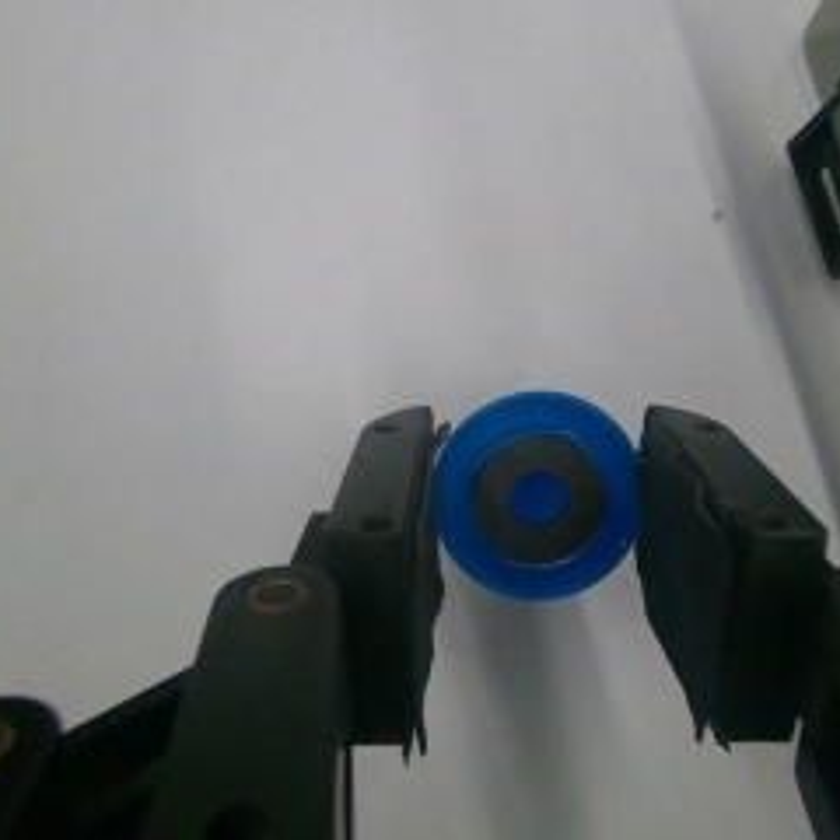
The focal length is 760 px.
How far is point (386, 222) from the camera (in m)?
0.143
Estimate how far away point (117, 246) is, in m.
0.144
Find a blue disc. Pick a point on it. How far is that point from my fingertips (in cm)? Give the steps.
Where the fingertips would meet: at (531, 464), depth ≈ 11.2 cm
Blue disc: at (516, 418), depth ≈ 8.9 cm
Forward = object depth - fingertip depth = 8.9 - 11.2 = -2.3 cm
Right of the fingertips ≈ -0.4 cm
Down from the fingertips ≈ -0.7 cm
Straight-line distance = √(forward² + right² + down²) = √((-2.3)² + (-0.4)² + (-0.7)²) = 2.4 cm
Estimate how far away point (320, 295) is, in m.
0.141
